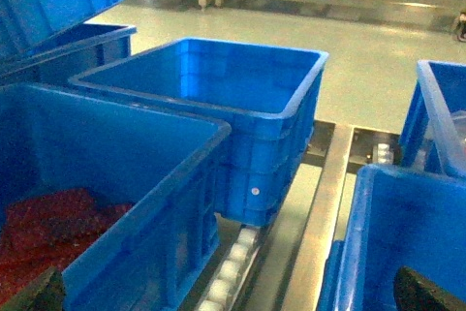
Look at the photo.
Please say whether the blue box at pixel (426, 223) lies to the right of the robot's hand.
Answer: yes
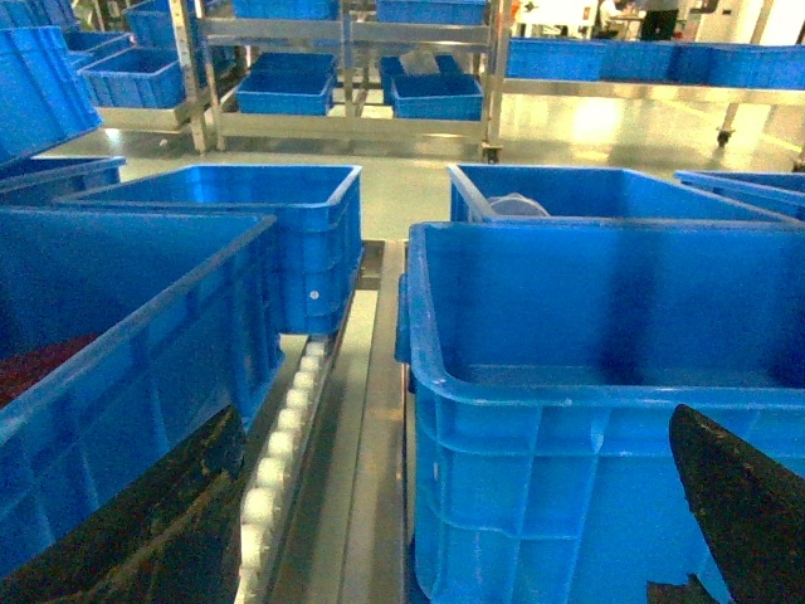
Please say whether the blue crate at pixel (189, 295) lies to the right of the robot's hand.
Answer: no
